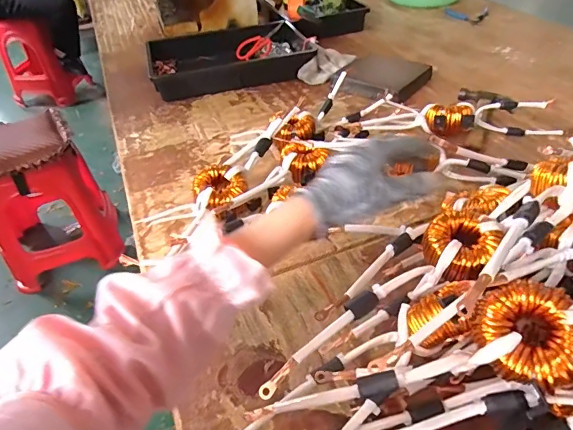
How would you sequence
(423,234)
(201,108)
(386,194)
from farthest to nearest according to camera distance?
(201,108) → (423,234) → (386,194)

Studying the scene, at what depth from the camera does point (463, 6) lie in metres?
1.219

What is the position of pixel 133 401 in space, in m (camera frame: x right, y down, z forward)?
(-0.110, 0.134, 0.293)

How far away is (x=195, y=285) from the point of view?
12.48 inches

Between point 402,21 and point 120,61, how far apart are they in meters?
0.783

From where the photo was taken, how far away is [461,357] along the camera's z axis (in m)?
0.331

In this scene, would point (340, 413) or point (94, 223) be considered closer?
point (340, 413)

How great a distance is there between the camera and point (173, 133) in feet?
2.534

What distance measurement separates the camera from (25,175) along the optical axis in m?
1.136

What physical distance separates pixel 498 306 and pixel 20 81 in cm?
246.9

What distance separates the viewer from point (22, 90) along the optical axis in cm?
212.8

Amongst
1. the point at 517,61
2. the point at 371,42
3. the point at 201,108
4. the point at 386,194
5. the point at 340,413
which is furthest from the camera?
the point at 371,42

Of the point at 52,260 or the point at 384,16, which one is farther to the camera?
the point at 52,260

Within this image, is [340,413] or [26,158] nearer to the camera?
[340,413]

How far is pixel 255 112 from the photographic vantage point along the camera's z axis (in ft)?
2.670

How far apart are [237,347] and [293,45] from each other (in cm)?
81.0

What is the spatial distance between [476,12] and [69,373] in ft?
4.383

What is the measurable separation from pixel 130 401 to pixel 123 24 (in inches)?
48.72

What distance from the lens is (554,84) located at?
0.870 m

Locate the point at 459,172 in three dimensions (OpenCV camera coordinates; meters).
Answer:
(0.273, -0.067, 0.646)

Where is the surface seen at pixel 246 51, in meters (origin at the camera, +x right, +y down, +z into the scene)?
(-0.099, -0.401, 1.001)

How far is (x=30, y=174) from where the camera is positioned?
3.765 ft

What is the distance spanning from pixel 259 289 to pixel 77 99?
2.211m
